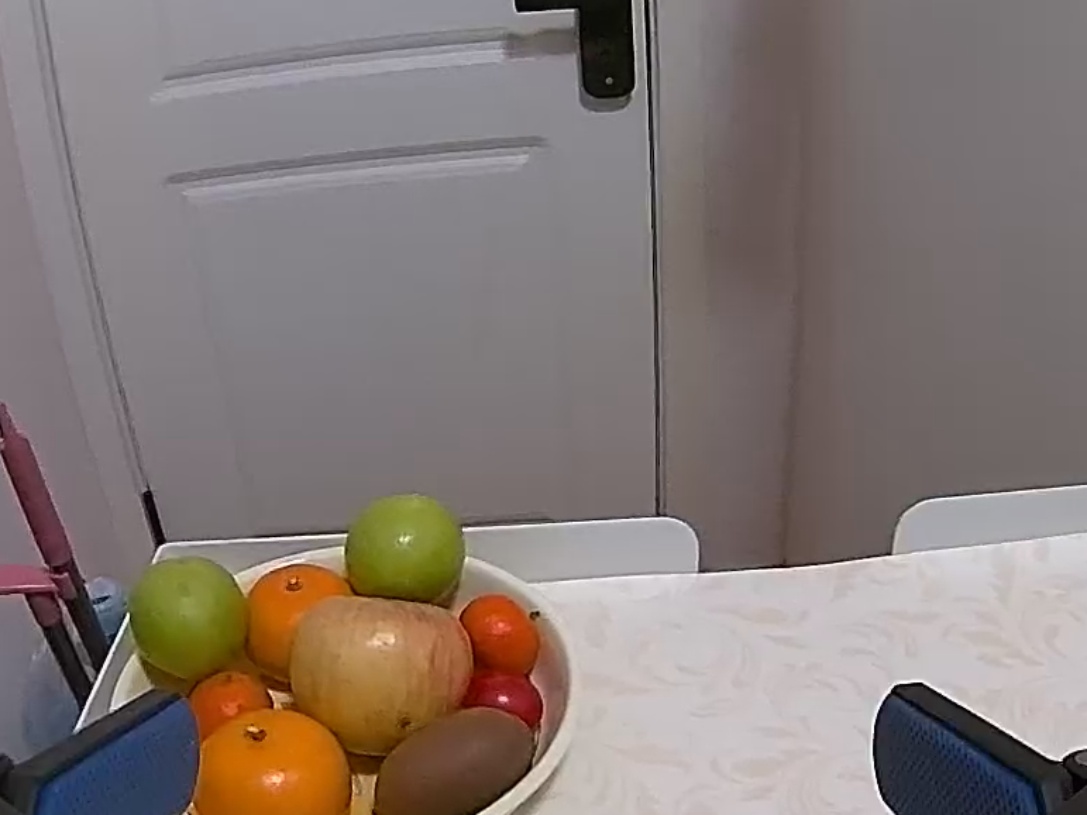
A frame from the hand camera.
If the image were rotated 180 degrees, which side of the large orange @ column 271, row 770 would the kiwi be on, right or left? Left
Is the large orange @ column 271, row 770's pixel column index in the image lower than the small red fruit @ column 506, row 693's? Yes
